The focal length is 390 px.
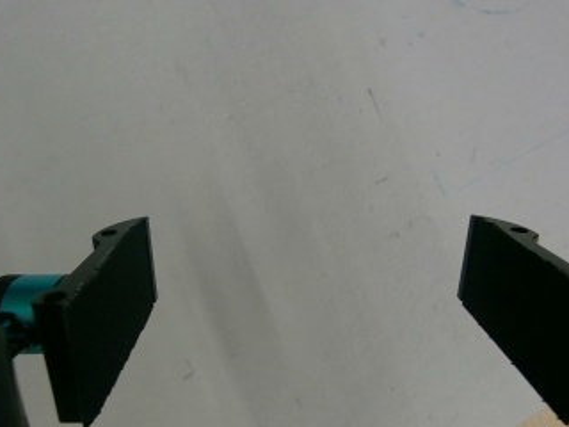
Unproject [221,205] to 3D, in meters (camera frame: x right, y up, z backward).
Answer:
(-0.030, 0.004, -0.180)

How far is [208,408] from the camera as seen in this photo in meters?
0.17

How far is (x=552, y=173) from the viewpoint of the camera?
0.22 metres

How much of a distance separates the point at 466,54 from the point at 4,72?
226 mm

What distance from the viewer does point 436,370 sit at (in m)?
0.20

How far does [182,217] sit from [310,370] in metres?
0.10

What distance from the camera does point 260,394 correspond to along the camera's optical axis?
7.09 inches

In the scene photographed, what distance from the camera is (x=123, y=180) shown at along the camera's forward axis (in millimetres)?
172

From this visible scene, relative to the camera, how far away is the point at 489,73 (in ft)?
0.69

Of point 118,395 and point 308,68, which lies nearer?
point 118,395

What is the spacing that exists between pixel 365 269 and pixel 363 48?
0.11 metres

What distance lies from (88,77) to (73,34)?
2.1 cm

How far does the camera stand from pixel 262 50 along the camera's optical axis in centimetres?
18.7

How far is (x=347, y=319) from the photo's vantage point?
0.19 m

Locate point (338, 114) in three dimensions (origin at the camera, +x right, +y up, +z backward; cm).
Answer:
(2.7, 4.9, -19.3)

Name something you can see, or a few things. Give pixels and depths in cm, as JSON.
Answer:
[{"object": "white sheet", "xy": [290, 134], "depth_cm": 18.8}]

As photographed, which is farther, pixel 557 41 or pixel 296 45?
pixel 557 41

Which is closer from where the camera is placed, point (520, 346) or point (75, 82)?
point (520, 346)
